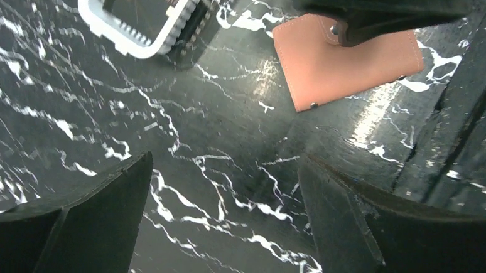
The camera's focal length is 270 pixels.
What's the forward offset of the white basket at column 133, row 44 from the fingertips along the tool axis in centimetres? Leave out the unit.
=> 14.0
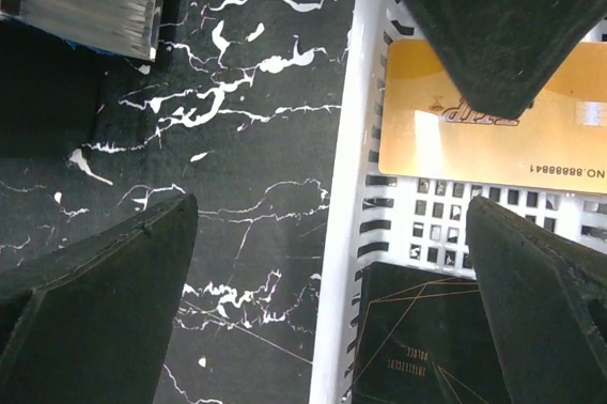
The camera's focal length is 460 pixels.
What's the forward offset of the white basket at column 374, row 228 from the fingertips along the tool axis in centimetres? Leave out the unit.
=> 2.1
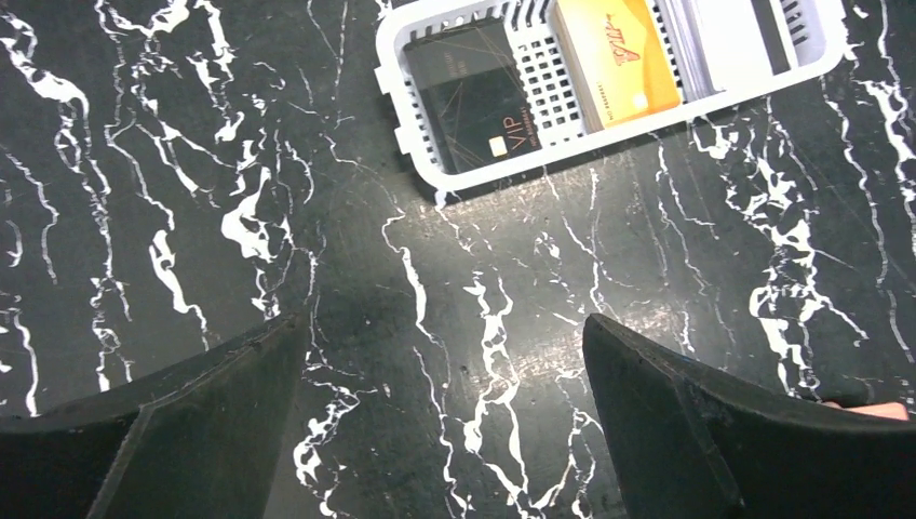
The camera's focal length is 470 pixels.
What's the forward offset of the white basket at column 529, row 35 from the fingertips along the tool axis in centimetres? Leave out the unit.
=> 22.5
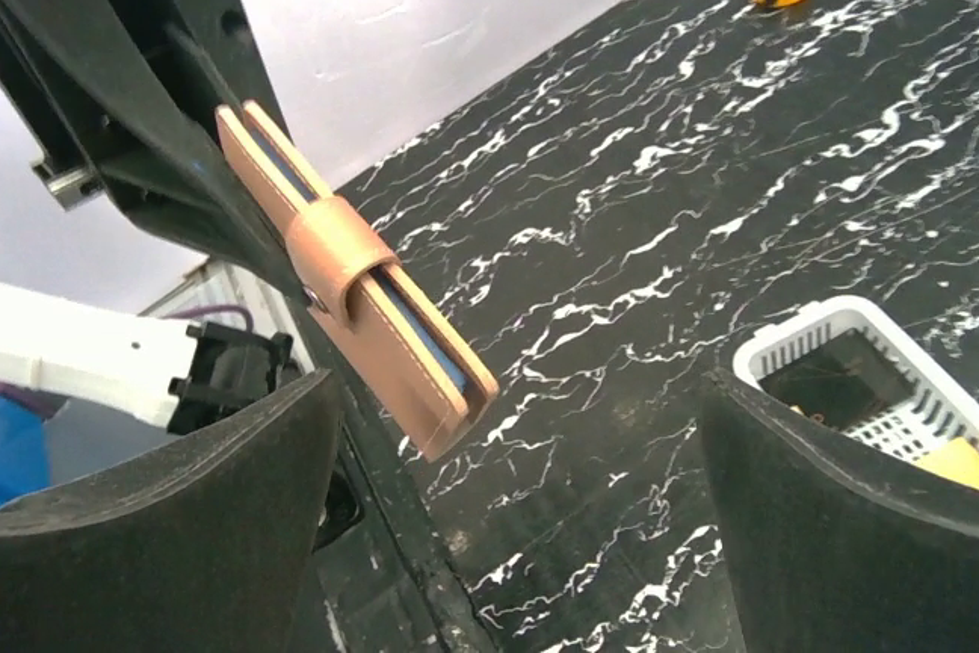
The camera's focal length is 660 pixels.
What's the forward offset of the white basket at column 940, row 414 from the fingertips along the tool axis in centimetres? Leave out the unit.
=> 12.5
